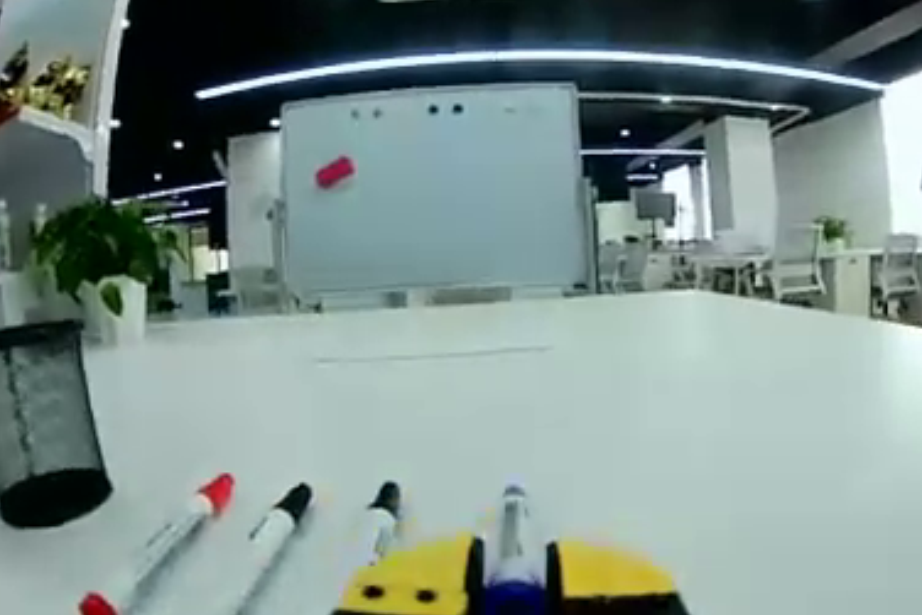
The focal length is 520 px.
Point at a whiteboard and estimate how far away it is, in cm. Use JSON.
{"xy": [459, 194], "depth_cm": 143.8}
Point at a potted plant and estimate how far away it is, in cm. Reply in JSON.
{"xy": [99, 248], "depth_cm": 74.7}
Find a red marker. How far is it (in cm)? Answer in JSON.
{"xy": [133, 586], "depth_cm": 11.9}
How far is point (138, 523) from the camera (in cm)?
18.0
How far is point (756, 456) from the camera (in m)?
0.25
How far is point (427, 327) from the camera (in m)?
0.85
